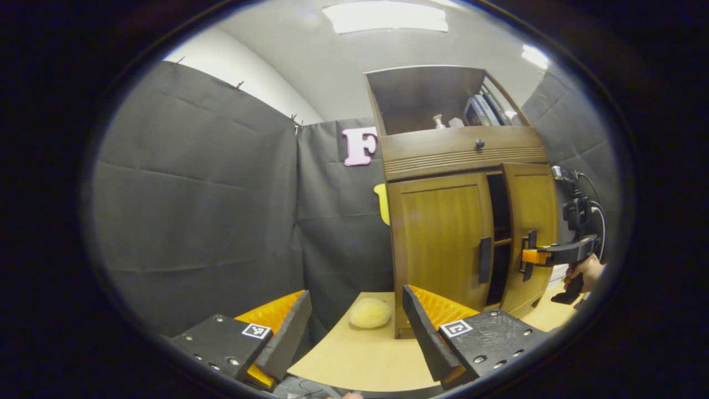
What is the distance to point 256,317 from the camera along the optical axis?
0.07 m

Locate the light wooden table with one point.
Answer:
[365, 354]

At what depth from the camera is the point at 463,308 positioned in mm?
74

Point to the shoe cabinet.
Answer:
(460, 149)

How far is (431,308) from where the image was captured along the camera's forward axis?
86mm

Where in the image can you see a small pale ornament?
(438,121)

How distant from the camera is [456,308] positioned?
0.250ft
